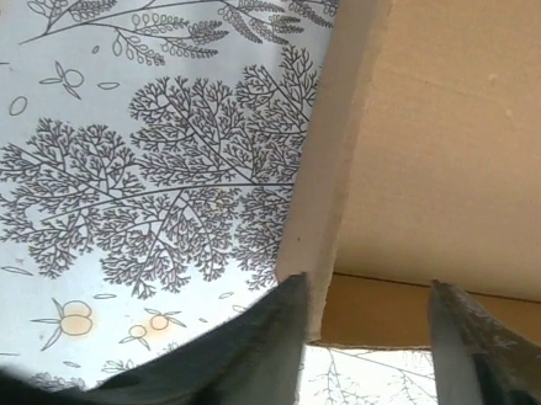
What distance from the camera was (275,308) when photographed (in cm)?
11.6

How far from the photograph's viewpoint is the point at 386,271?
0.227m

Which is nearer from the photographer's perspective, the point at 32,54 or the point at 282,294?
the point at 282,294

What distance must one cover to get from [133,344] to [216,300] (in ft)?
0.121

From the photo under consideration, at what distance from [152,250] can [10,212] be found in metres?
0.048

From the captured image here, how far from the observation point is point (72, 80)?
19.5 cm

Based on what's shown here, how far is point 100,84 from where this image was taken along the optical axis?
19.6 centimetres

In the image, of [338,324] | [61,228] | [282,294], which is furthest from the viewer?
[61,228]

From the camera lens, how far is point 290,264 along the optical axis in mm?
194

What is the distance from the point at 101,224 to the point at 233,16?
9.0 centimetres

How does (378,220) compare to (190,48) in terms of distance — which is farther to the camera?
(378,220)

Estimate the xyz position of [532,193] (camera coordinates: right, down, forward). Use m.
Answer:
(0.119, -0.004, 0.225)

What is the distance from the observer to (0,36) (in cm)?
18.9

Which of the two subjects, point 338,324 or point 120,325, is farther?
point 120,325

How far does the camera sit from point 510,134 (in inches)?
8.48

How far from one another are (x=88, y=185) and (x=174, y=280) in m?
0.048

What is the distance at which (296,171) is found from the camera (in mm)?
212

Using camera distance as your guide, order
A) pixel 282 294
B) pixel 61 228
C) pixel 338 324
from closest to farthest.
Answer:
pixel 282 294 → pixel 338 324 → pixel 61 228

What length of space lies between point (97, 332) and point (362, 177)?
12.2 centimetres

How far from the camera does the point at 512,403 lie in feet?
0.198

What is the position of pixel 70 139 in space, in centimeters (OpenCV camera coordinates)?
(-6.7, -2.1, 20.0)

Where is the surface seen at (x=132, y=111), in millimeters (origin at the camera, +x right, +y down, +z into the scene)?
(-47, -32, 200)

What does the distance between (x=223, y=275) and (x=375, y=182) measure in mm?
72
